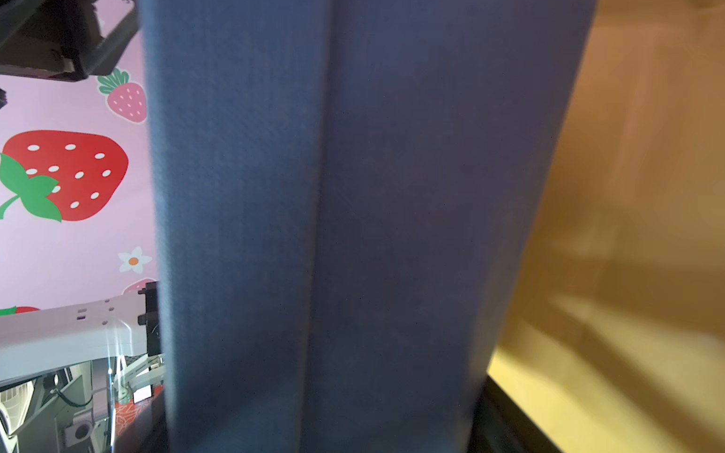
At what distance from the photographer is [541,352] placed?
0.121 m

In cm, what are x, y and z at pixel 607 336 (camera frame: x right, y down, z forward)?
(7.1, 3.0, 10.3)

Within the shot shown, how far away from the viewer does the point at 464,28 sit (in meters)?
0.051

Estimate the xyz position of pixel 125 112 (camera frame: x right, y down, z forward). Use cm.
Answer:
(-44.9, -20.2, 54.2)

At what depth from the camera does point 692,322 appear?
8.7 cm

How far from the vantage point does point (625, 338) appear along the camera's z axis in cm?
9.9

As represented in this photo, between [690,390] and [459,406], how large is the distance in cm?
6.0

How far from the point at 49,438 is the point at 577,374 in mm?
906

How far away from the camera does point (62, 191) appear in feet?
1.760

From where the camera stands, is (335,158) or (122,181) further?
(122,181)

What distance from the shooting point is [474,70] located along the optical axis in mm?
54

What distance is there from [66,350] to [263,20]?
43.1 cm

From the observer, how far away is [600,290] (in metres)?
0.102

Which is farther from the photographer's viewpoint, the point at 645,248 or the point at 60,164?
the point at 60,164

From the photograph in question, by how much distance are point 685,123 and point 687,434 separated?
0.240 ft

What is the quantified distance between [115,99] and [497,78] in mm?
700

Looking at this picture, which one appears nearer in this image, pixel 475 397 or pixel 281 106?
pixel 281 106

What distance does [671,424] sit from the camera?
0.095 meters

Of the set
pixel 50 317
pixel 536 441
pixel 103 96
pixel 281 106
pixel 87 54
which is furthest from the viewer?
pixel 103 96

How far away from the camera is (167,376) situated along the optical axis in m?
0.060

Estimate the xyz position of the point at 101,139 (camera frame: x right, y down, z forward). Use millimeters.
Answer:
(-492, -152, 537)

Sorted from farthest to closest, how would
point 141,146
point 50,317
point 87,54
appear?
point 141,146
point 50,317
point 87,54

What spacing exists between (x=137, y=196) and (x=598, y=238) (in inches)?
29.26
